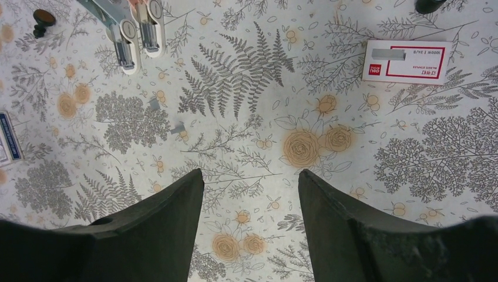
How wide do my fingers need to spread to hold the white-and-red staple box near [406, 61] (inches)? 1.5 inches
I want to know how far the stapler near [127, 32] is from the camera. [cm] 31.6 centimeters
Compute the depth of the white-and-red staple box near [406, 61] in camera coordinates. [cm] 22.8 centimeters
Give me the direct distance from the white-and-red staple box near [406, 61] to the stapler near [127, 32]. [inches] 12.4 inches
